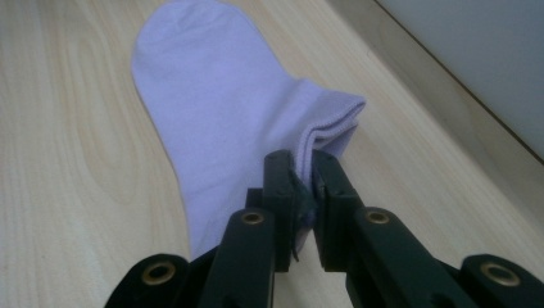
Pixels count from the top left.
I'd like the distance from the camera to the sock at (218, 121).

about 15cm

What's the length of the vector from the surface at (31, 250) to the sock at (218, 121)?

about 11cm

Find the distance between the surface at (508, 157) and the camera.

about 15cm

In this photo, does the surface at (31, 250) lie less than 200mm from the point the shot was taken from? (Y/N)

Y

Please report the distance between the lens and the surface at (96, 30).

about 19cm

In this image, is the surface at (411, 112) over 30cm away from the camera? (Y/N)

N

